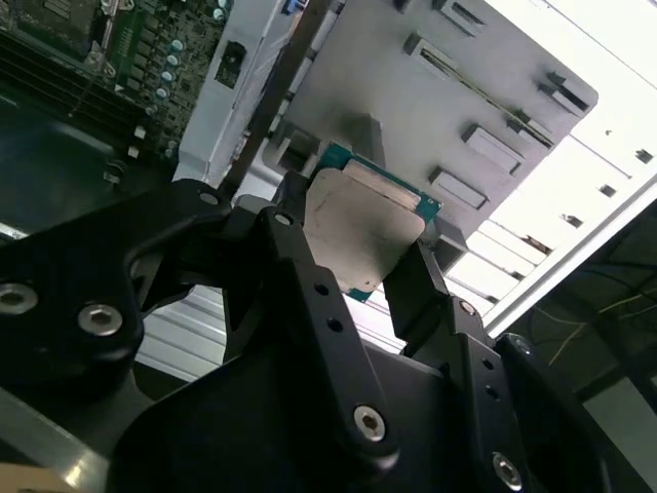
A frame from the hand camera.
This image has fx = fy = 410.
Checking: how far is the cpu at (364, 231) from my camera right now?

14.7cm

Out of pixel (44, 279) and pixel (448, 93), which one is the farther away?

Pixel (448, 93)

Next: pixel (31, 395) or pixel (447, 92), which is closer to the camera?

Pixel (31, 395)

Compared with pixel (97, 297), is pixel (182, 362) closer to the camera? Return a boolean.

False

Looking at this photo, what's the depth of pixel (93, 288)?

6.7cm

